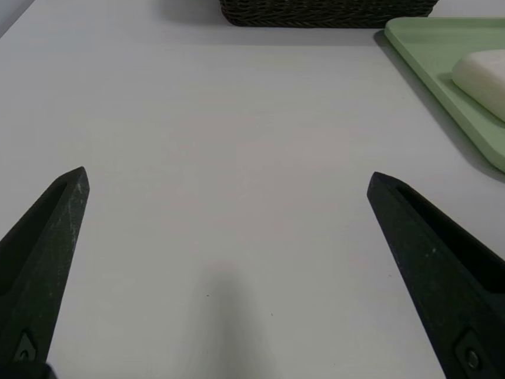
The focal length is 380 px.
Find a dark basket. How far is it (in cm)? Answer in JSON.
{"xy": [265, 1], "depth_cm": 41.2}
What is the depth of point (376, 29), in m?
0.439
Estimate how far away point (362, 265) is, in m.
0.207
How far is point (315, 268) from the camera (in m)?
0.206
